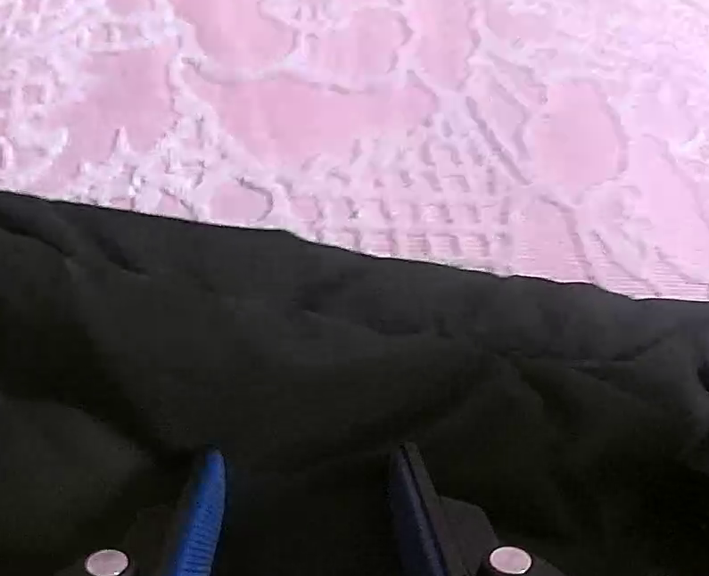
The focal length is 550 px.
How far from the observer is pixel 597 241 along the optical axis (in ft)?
0.665

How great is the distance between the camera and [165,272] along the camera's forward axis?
139 millimetres

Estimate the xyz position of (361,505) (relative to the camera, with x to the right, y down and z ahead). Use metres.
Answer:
(0.002, 0.049, 0.118)

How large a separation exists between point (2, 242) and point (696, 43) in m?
0.379

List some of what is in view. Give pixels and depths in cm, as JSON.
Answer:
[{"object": "pink bed cover", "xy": [307, 23], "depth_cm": 20.1}]

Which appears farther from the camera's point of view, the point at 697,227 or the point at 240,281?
the point at 697,227

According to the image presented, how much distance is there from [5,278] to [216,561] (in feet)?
0.289

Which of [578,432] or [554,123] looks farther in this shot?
[554,123]

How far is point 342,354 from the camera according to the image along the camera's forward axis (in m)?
0.133

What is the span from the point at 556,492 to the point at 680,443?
0.042 meters

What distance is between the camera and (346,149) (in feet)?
0.609

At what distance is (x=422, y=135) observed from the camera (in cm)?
19.6

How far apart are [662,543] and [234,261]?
143 mm

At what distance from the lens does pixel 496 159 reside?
0.661 feet

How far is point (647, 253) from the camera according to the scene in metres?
0.209

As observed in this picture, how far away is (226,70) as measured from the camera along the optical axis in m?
0.184

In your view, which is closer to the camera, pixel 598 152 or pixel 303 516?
pixel 303 516

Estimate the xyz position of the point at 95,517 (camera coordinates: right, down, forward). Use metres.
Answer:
(-0.057, 0.051, 0.105)
